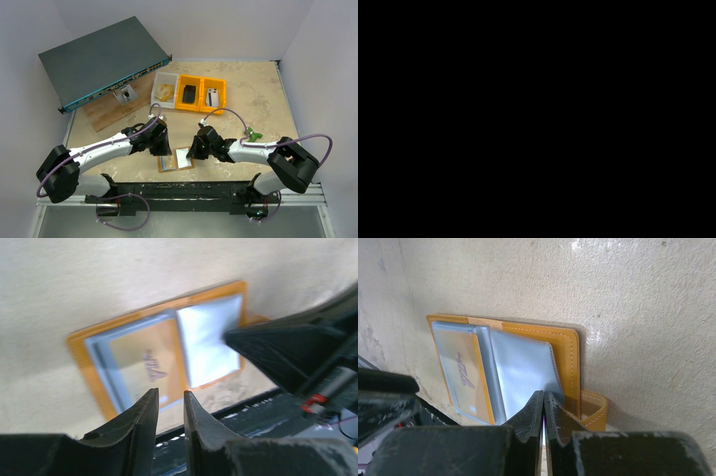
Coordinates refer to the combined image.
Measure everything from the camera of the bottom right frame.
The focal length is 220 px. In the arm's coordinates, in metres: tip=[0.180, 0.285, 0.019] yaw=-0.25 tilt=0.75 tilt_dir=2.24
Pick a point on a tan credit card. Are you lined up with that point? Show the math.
Tan credit card: pixel (463, 374)
Where the gripper would land if lowered straight down: (552, 391)
Error right in the picture ≈ -0.084 m
Error up in the picture ≈ -0.004 m
Picture right, in the arm's axes = (cos(yaw), sin(yaw)) = (cos(-0.25), sin(-0.25)) = (0.969, -0.247)
Picture up, in the arm's axes = (-sin(yaw), cos(yaw)) = (0.247, 0.969)
Move = error right × picture right + error up × picture up = -0.084 × (0.969, -0.247) + (-0.004) × (0.247, 0.969) = (-0.082, 0.017) m
Target = tip + move = (0.180, 0.285) + (-0.082, 0.017) = (0.098, 0.302) m
Distance to move = √((-0.082)² + 0.017²) = 0.084 m
Lined up (within 0.02 m)? 0.084 ≥ 0.02, so no
